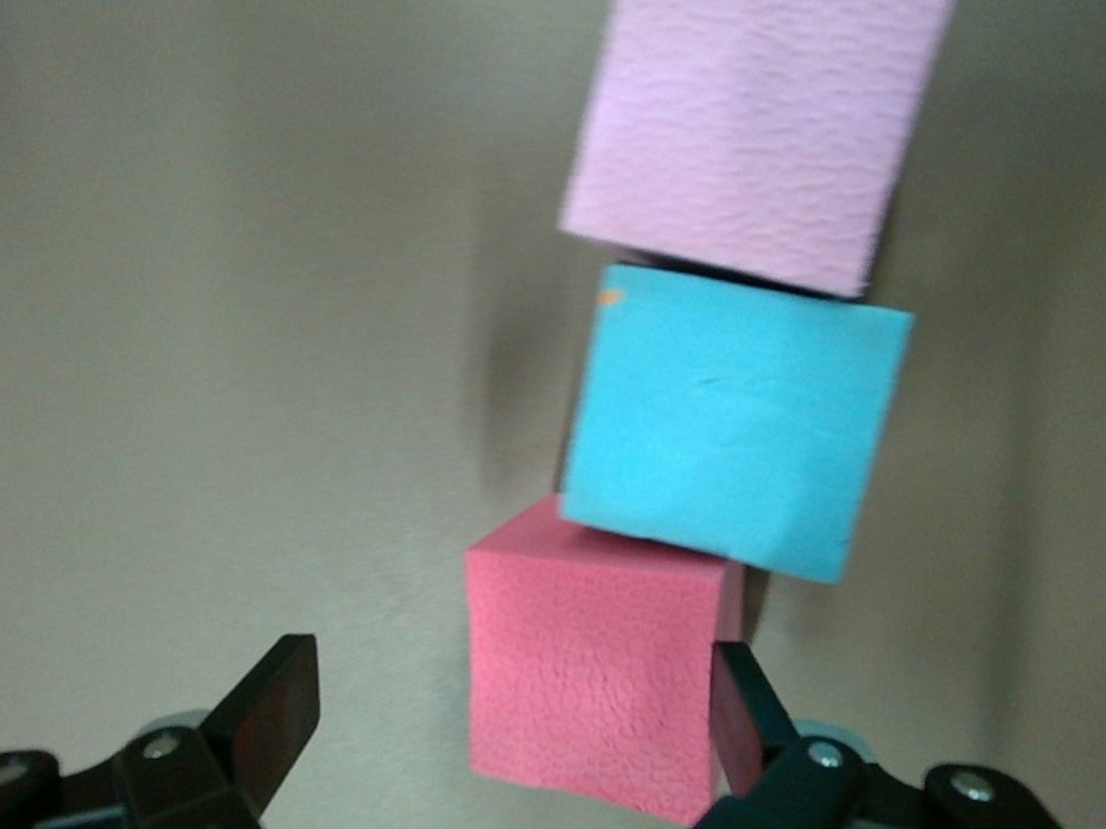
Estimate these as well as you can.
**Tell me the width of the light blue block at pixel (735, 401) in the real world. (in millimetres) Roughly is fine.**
62mm

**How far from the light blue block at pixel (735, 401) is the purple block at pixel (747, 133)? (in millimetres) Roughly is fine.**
53mm

